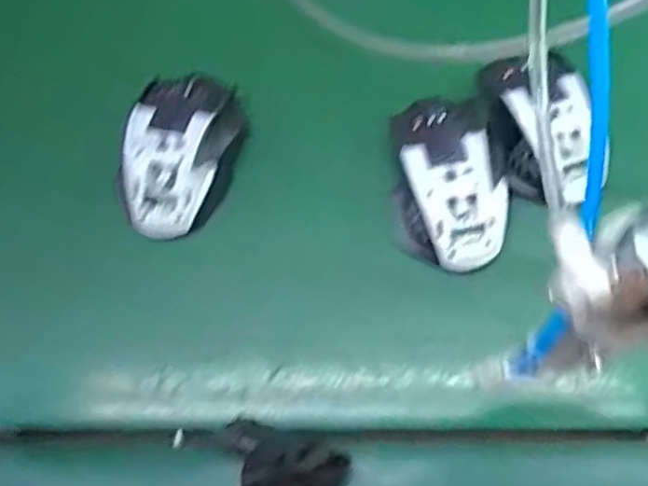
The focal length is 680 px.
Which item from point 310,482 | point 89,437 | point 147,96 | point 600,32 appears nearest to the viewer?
point 600,32

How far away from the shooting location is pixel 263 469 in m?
0.366

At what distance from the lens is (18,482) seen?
1.297 feet

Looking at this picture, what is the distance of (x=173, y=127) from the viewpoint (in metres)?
0.453

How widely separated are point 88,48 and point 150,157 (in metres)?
0.233

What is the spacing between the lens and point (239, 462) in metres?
0.377

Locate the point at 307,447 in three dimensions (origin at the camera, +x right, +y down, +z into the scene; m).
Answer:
(-0.009, 0.109, 0.365)

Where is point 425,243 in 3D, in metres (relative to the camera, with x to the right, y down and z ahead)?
(0.064, 0.000, 0.428)

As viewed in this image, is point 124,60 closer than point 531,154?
No

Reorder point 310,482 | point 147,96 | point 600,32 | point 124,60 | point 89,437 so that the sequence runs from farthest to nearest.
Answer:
point 124,60
point 147,96
point 89,437
point 310,482
point 600,32

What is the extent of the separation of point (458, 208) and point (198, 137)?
175mm

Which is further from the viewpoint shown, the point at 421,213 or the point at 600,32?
the point at 421,213

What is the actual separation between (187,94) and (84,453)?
23.6 cm

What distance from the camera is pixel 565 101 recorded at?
0.438m

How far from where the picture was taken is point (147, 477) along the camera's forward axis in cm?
38.7

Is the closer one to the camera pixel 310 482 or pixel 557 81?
pixel 310 482

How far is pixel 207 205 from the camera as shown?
17.84 inches

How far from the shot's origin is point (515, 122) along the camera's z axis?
0.435m

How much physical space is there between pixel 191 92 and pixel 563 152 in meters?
0.251

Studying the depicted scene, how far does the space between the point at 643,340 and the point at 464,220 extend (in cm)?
22.2

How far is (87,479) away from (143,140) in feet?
0.690

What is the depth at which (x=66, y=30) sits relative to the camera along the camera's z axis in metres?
0.618

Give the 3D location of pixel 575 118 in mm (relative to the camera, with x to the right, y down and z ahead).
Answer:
(164, -81, 439)
